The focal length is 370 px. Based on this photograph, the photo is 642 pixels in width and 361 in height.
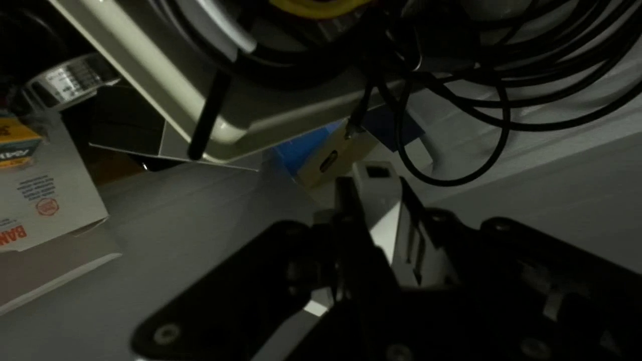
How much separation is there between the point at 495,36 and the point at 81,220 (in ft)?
1.228

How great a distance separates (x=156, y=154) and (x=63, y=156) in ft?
0.362

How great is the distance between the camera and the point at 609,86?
315 mm

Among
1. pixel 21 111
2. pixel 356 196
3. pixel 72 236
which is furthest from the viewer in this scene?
pixel 72 236

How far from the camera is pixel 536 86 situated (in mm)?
323

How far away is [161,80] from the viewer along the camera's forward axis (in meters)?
0.161

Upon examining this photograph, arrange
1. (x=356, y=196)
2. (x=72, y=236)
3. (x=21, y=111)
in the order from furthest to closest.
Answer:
(x=72, y=236) → (x=21, y=111) → (x=356, y=196)

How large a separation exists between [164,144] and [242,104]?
0.117 meters

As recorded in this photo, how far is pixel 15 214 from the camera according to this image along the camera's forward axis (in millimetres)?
283

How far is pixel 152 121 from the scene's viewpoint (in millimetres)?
271

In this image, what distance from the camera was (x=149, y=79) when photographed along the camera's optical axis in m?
0.160

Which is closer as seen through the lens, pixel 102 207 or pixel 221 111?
pixel 221 111

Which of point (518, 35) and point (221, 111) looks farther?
point (518, 35)

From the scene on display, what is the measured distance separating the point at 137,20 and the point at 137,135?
5.49 inches

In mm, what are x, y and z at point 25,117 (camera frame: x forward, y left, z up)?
(246, 198, 44)

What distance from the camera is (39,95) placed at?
261mm

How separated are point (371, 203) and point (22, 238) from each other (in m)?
0.285

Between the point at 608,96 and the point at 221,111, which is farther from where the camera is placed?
the point at 608,96

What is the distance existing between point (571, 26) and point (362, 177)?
0.793 ft

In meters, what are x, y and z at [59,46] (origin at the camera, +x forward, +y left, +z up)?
(0.264, 0.188, 0.097)

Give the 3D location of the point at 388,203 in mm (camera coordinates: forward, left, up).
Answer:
(149, -27, -9)

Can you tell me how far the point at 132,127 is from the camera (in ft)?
0.892

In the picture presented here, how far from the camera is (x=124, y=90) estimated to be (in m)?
0.277
